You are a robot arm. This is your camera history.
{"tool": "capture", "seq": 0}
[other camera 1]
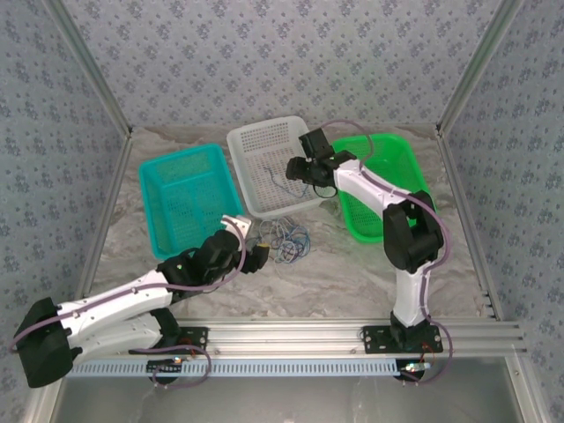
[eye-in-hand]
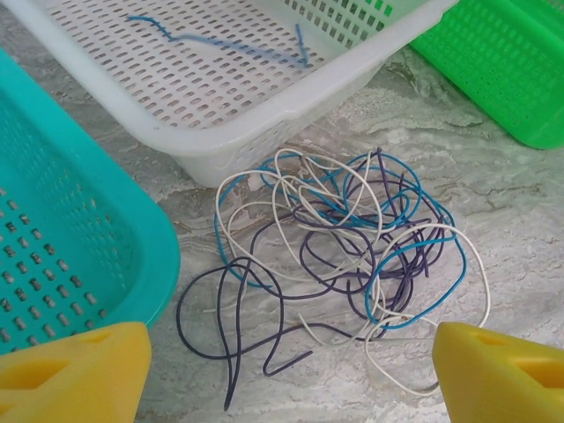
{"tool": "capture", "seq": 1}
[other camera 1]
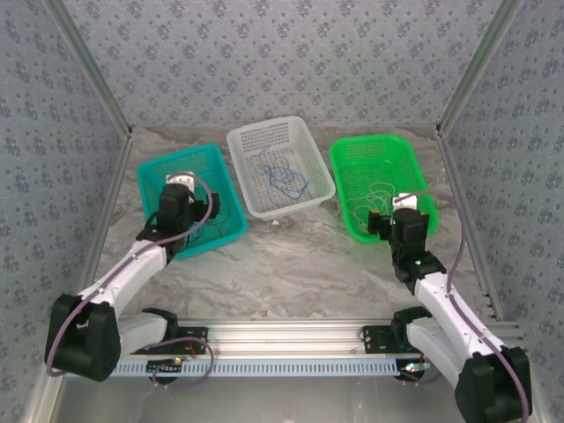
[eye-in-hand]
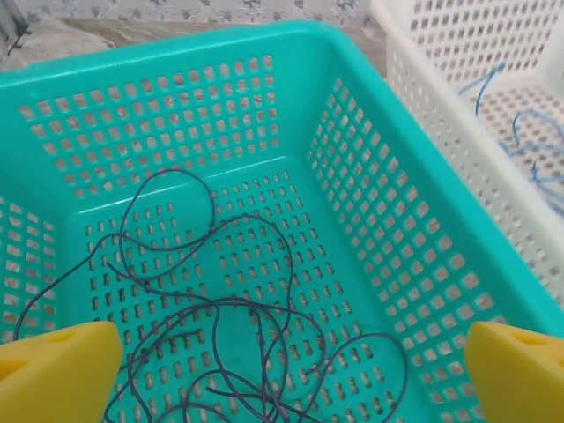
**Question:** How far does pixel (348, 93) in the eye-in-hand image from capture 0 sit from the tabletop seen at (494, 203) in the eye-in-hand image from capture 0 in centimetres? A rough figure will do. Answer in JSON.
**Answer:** {"result_cm": 15}

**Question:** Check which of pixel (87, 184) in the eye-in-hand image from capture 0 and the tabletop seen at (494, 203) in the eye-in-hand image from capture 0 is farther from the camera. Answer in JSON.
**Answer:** {"result": "tabletop seen at (494, 203) in the eye-in-hand image from capture 0"}

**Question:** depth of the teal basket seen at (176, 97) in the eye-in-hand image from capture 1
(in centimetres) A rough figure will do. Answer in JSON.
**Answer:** {"result_cm": 24}

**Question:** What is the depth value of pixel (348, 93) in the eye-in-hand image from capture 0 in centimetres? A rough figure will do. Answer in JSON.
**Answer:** {"result_cm": 30}

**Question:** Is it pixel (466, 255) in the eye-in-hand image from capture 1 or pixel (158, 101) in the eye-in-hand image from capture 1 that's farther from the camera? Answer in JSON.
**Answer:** {"result": "pixel (158, 101) in the eye-in-hand image from capture 1"}

